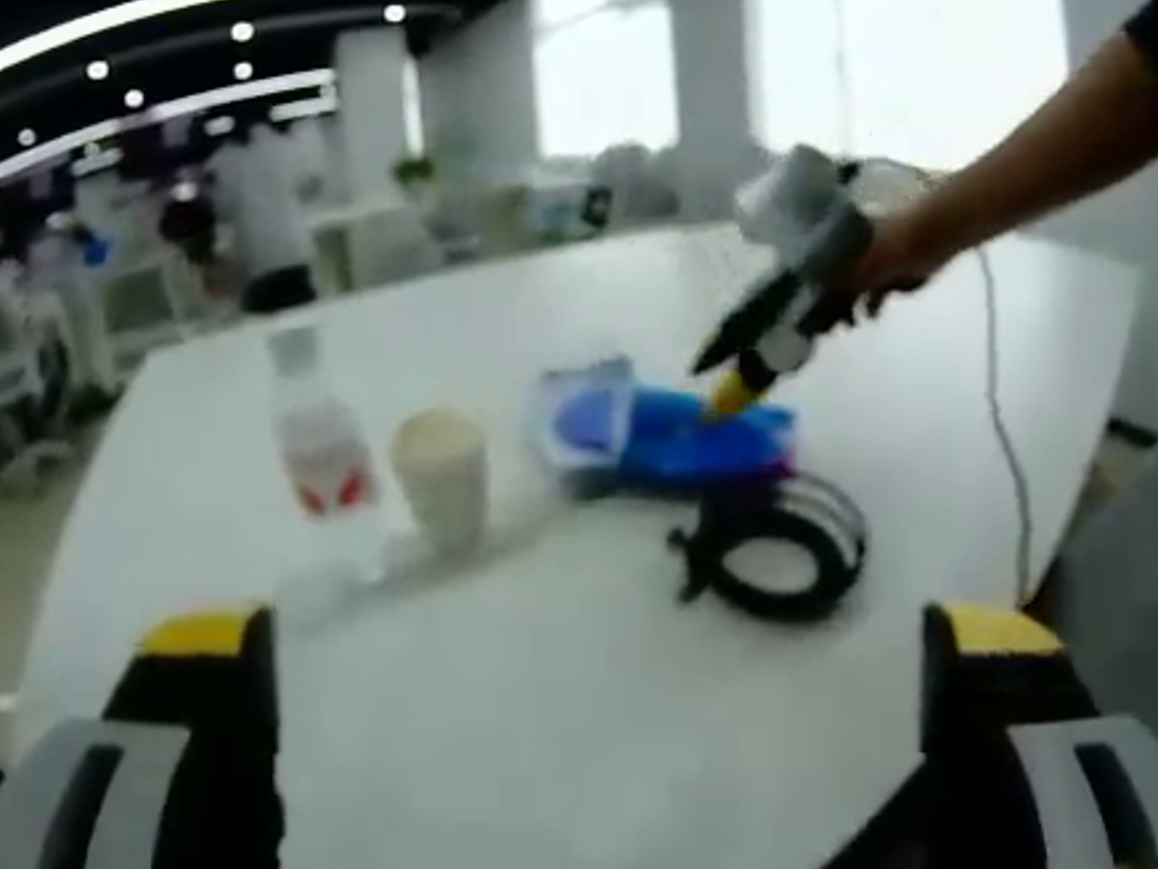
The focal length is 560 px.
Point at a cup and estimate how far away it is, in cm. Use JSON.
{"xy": [438, 446], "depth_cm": 35.2}
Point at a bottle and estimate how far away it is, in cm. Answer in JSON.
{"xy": [319, 443], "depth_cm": 29.5}
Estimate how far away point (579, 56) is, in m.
3.845
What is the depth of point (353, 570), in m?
0.351
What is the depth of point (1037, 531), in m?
0.313
